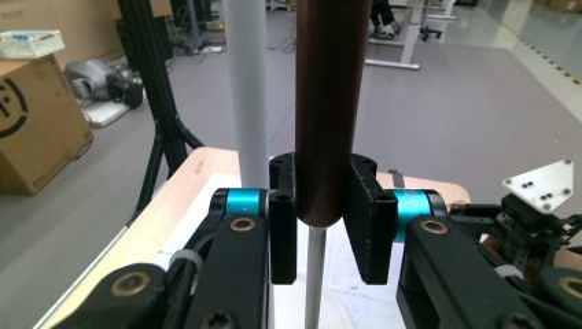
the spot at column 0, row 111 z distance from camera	1.27 metres.
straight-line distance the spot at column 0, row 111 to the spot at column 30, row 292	0.78 metres.
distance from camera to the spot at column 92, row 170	1.60 metres.
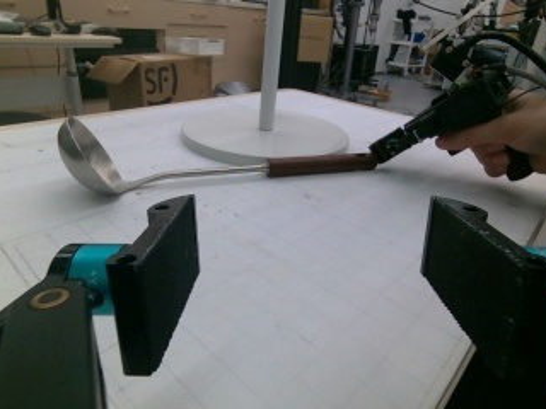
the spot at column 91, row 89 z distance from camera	2.51 metres.
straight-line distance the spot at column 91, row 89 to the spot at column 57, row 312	2.84 metres.
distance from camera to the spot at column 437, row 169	0.43 metres.
